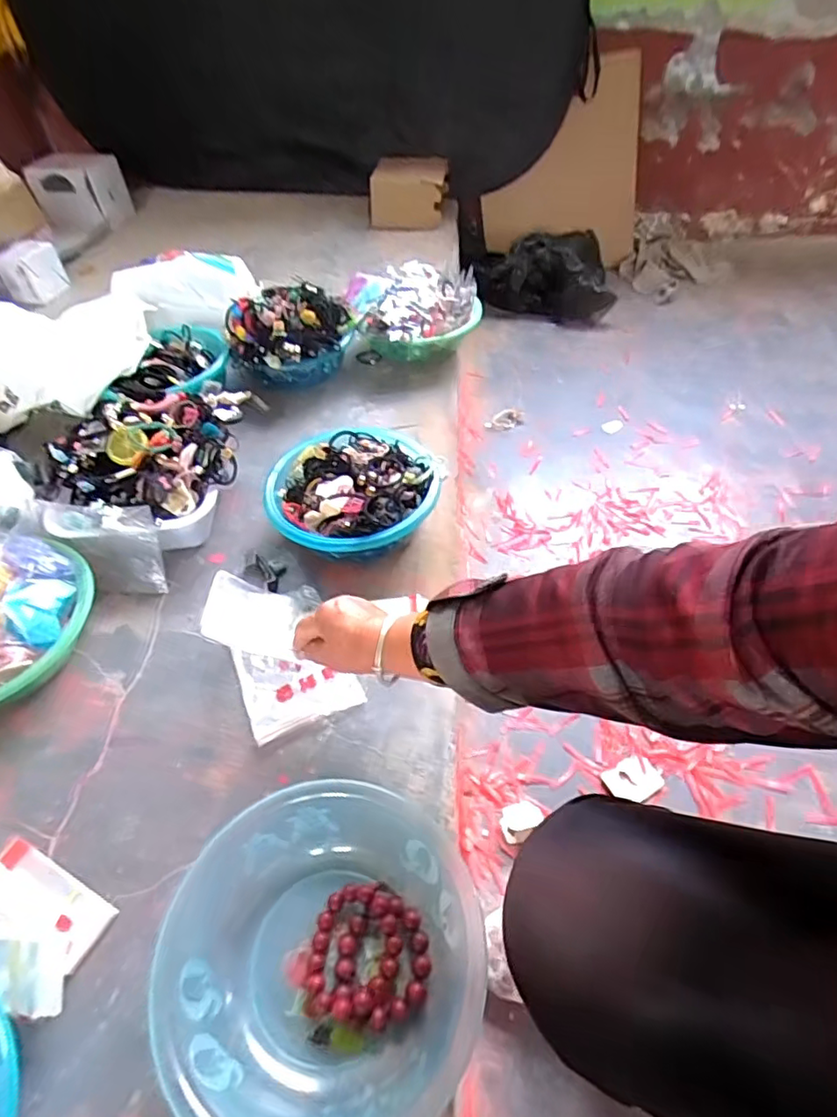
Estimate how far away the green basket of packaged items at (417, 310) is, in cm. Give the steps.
Endpoints: (353, 307), (483, 307)
Real size: about 24.1 cm
Size in pixels = 483 - 353 = 130 px
Focal length: about 580 px
Depth = focal length * real size / size in pixels = 580 * 24.1 / 130 = 107.5 cm
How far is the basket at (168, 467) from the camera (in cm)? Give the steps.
Endpoints: (45, 469), (237, 469)
Real size: about 26.6 cm
Size in pixels = 237 - 45 = 192 px
Depth = focal length * real size / size in pixels = 580 * 26.6 / 192 = 80.4 cm
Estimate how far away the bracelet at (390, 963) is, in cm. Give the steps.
Endpoints: (367, 883), (367, 1033)
Real size: about 12.1 cm
Size in pixels = 1033 - 883 = 150 px
Depth = focal length * real size / size in pixels = 580 * 12.1 / 150 = 46.8 cm
